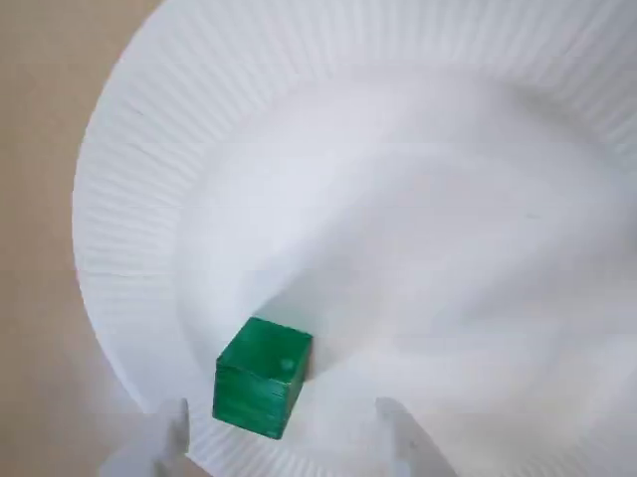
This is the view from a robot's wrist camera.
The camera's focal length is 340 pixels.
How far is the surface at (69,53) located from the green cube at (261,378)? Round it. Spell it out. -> Four inches
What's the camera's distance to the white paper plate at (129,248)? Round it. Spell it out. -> Four inches
